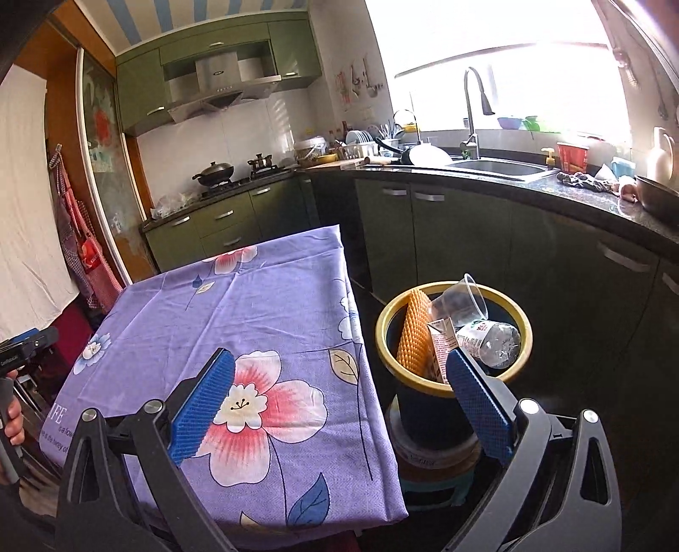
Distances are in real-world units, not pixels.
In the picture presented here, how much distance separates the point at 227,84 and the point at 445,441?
2.482 m

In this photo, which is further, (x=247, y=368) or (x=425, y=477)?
(x=425, y=477)

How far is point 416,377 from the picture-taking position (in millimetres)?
281

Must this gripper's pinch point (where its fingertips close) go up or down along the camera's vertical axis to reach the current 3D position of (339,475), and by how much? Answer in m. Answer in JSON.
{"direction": "down", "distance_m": 0.115}

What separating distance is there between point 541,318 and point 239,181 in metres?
2.102

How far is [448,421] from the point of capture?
1.085 feet

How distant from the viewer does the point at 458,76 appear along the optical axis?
0.966 meters

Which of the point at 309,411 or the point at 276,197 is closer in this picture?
the point at 309,411

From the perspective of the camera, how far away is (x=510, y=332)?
0.949ft

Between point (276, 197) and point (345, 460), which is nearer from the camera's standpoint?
point (345, 460)

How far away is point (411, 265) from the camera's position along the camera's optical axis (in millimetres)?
1047

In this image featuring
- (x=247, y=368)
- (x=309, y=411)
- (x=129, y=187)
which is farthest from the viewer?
(x=129, y=187)

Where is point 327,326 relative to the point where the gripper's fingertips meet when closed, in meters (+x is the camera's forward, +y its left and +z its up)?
(0.199, 0.012, -0.021)

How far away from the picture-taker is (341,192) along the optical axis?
1348 millimetres

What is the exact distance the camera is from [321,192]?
5.189ft

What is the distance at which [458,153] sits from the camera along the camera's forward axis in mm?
1140

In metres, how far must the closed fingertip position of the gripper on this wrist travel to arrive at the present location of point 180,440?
0.087

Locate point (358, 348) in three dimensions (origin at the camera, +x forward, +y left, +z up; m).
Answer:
(0.272, -0.023, -0.072)

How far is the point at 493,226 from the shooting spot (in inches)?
23.46

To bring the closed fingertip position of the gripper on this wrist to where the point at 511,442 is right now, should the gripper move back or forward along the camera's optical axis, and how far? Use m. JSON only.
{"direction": "back", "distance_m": 0.075}

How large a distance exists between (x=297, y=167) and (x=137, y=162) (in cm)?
147.0

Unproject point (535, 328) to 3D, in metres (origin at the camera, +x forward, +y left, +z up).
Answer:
(0.562, -0.547, -0.132)

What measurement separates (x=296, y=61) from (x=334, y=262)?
87.00 inches

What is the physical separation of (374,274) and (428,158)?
663mm

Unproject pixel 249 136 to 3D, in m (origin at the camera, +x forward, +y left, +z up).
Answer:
(2.055, 0.798, 1.321)

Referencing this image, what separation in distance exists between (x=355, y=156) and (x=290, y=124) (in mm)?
1142

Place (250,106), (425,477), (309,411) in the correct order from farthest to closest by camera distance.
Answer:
(250,106)
(425,477)
(309,411)
